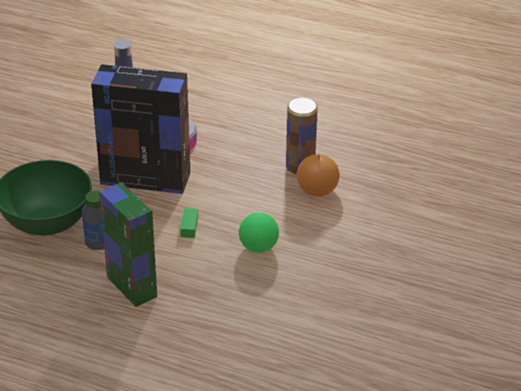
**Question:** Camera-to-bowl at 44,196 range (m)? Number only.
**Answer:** 2.14

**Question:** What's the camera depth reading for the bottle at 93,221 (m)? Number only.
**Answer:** 2.02

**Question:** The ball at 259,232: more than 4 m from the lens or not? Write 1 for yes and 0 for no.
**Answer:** 0

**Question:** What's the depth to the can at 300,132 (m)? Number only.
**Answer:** 2.15

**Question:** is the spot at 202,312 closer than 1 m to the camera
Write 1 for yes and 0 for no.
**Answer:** 0

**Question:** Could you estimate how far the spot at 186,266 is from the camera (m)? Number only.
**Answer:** 2.02

